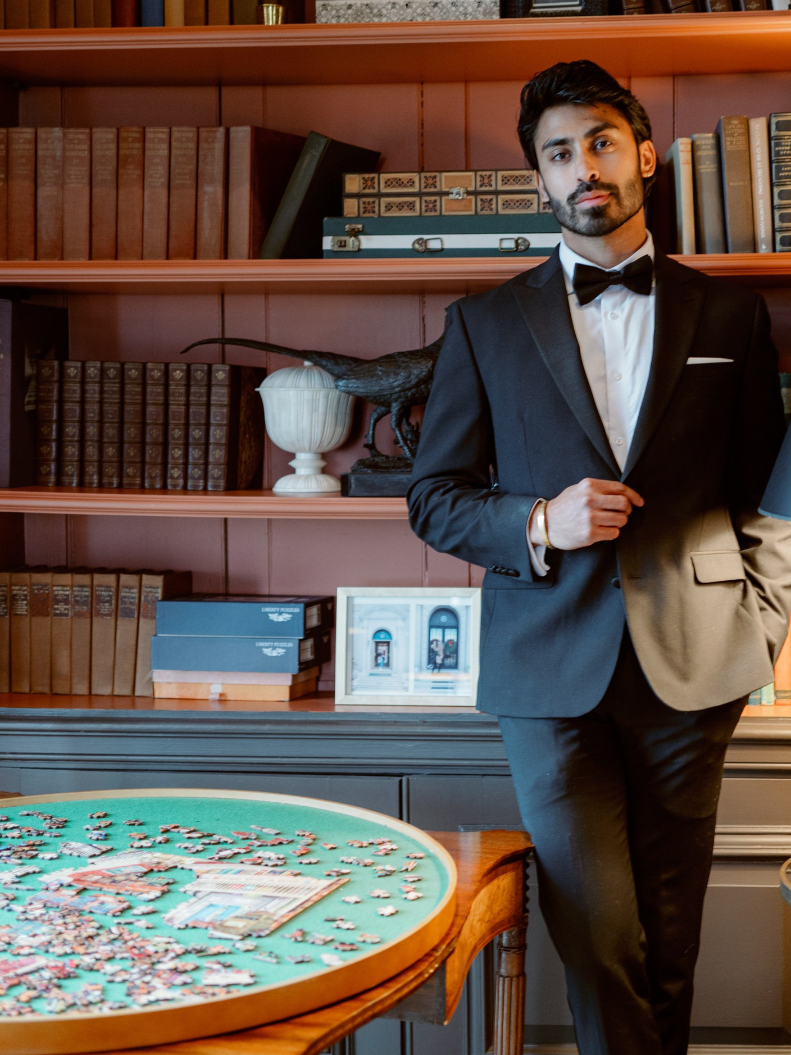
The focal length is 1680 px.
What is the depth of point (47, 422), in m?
3.014
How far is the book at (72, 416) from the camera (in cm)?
289.9
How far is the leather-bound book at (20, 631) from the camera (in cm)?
304.5
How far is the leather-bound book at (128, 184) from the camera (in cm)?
299.9
